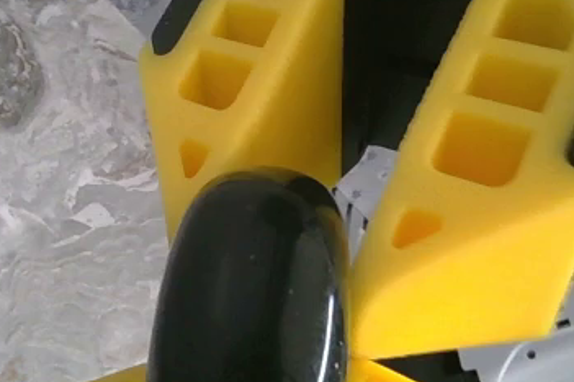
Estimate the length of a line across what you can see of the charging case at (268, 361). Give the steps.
Physical size ≈ 1.9 cm
Edges: (149, 357), (345, 364)
Size in pixels = √((345 − 149)² + (364 − 357)²) = 196 px
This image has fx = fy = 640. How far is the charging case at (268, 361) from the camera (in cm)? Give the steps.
Distance from the camera = focal length × physical size / size in pixels = 640 × 1.9 / 196 = 6.2 cm
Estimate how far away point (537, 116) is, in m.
0.084
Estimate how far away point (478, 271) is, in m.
0.082
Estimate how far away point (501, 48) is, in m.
0.091
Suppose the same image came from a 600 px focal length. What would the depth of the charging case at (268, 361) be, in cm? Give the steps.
Distance from the camera = focal length × physical size / size in pixels = 600 × 1.9 / 196 = 5.8 cm
